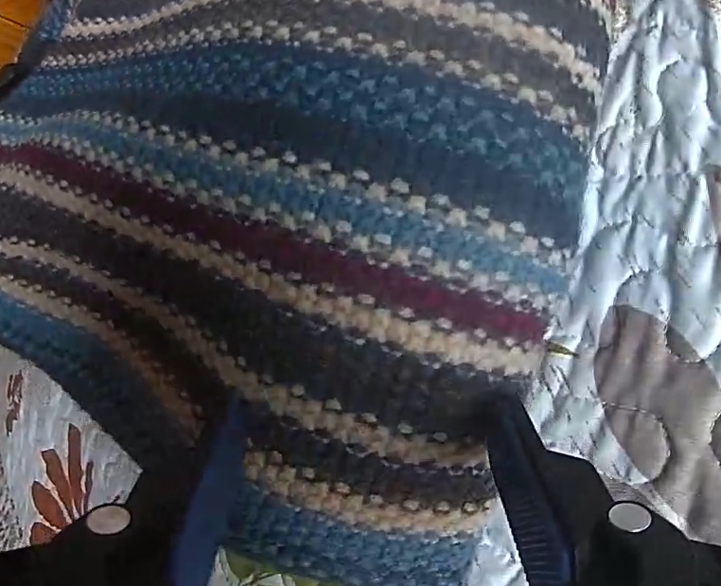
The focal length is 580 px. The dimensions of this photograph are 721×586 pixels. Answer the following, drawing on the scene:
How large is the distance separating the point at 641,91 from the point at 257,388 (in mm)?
137

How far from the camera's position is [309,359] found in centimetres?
12.6

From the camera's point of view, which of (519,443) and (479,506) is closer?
(519,443)

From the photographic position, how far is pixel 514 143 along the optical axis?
0.119m

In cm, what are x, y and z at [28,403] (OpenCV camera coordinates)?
(-28.1, 9.8, 43.1)

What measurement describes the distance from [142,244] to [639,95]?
150 mm

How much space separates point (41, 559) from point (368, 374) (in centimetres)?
7.5

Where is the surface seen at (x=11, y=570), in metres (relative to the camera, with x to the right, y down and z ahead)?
(-0.052, 0.042, 0.068)

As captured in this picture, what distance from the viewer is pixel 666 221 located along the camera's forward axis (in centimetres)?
14.4

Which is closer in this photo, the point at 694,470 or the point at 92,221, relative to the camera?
the point at 694,470

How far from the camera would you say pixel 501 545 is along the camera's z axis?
0.523 feet

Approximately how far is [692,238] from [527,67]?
0.067 metres

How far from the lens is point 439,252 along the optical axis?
0.120 meters

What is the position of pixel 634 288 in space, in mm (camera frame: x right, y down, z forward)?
(76, -1, 149)

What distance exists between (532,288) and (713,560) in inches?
2.77

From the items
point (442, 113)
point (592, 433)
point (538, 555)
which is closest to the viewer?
point (538, 555)

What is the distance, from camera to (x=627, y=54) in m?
0.156

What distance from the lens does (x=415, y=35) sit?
11.9 centimetres

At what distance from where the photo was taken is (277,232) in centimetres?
12.8

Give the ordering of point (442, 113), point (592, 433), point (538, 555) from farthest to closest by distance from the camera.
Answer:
point (592, 433) > point (442, 113) > point (538, 555)

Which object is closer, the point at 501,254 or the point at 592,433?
the point at 501,254

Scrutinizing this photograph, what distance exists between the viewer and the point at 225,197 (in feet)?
0.438

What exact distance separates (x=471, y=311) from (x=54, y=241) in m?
0.125
